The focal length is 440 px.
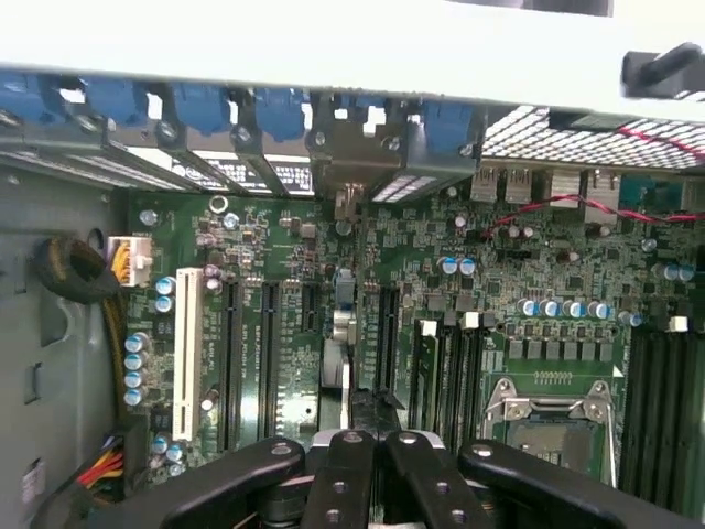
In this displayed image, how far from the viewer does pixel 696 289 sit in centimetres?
24.3

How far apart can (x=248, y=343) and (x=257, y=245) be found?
52 millimetres

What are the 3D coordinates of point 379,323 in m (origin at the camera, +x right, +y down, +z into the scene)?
(0.015, 0.029, 0.232)

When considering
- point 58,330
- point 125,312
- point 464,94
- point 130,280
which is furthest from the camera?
point 125,312

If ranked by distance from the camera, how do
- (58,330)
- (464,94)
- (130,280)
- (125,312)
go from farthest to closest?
1. (125,312)
2. (130,280)
3. (58,330)
4. (464,94)

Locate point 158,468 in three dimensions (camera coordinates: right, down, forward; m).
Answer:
(-0.101, 0.104, 0.224)

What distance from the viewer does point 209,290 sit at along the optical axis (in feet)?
0.73

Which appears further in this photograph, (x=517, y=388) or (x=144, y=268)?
(x=517, y=388)

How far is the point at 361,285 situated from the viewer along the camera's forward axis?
8.93 inches

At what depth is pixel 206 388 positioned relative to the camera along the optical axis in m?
0.23

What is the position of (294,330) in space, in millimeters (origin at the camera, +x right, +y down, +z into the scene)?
(-30, 32, 230)

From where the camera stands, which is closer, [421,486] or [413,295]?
[421,486]

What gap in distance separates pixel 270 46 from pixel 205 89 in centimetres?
3.2

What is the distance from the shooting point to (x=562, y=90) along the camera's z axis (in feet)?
0.26

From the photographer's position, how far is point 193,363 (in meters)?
0.22

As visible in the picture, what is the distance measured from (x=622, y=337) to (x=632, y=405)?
0.04 m

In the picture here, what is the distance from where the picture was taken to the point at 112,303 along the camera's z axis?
21.3 cm

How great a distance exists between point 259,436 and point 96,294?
4.41 inches

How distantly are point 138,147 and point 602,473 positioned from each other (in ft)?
0.92

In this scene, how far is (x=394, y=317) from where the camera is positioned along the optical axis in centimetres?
23.1

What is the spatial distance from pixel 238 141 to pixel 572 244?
0.638ft

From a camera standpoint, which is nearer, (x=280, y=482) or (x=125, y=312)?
(x=280, y=482)

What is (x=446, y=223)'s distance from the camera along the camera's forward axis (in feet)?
0.76
